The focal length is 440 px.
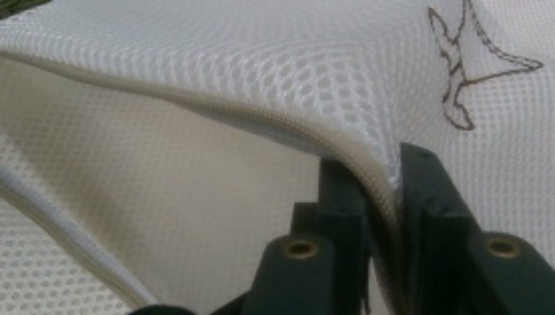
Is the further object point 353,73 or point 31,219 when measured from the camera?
point 31,219

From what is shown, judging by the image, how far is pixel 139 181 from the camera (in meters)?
0.20

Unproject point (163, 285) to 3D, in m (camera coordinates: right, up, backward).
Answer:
(-0.047, -0.053, -0.189)

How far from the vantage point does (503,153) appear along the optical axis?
196 millimetres

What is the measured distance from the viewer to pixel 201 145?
206mm

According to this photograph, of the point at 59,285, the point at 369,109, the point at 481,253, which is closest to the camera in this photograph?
the point at 481,253

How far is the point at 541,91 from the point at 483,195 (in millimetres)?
66

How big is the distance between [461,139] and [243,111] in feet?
0.43

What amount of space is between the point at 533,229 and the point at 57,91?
21.6 cm

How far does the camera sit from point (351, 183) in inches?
3.60

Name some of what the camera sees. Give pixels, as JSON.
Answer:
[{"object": "white mesh laundry bag", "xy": [211, 7]}]

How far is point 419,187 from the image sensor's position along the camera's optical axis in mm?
85

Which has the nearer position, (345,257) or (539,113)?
(345,257)

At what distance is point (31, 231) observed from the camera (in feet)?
0.62

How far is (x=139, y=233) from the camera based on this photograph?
198mm

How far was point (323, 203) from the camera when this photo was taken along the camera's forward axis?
0.276ft

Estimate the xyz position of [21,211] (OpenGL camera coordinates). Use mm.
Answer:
(-102, -22, -190)

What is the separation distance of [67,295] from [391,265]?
0.455 feet
